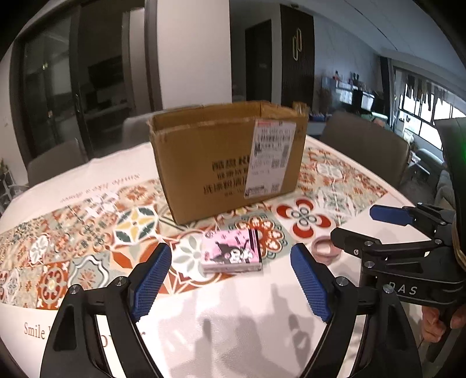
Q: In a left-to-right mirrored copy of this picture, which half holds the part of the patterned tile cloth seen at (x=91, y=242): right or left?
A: Right
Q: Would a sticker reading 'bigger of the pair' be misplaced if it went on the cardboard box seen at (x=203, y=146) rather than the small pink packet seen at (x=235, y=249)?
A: No
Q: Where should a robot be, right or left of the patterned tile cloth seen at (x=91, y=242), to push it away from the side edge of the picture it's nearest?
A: Left
